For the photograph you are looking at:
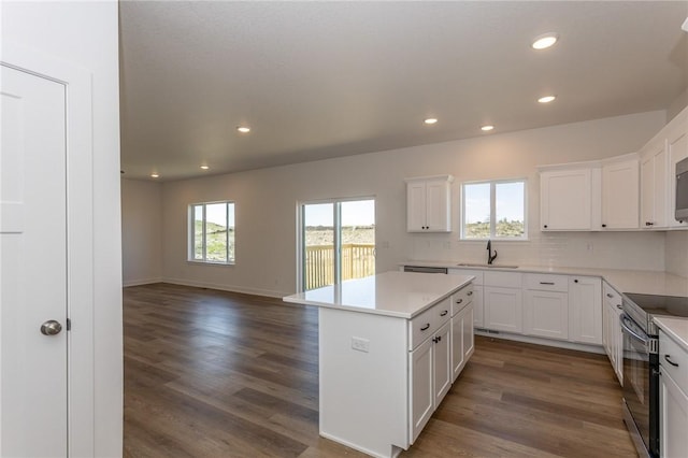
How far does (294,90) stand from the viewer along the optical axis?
10.3 feet

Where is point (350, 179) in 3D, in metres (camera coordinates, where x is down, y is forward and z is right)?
(-0.89, 6.00, 0.12)

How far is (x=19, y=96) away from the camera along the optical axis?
1382 mm

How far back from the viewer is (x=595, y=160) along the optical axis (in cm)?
393

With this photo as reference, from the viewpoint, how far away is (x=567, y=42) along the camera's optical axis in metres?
2.34

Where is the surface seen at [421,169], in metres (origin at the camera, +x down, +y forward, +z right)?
(-0.93, 5.28, 1.21)

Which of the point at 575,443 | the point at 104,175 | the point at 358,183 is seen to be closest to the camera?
the point at 104,175

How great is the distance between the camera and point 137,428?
93.4 inches

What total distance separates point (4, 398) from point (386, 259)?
4.79m

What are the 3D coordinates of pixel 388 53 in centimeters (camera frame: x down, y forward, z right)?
(-129, 248, 33)

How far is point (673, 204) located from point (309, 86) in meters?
3.14

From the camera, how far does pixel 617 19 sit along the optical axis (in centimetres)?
210

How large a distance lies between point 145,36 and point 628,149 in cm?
491

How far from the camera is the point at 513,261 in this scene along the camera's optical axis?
181 inches

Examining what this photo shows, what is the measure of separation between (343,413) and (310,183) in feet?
15.7

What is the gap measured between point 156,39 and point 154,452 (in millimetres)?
2683

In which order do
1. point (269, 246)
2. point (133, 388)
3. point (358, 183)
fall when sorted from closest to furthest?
point (133, 388) < point (358, 183) < point (269, 246)

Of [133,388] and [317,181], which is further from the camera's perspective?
[317,181]

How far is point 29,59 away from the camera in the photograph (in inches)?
55.3

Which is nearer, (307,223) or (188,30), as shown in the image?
(188,30)

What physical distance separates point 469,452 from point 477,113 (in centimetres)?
323

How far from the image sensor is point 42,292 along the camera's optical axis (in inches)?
57.3

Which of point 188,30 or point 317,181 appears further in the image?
point 317,181
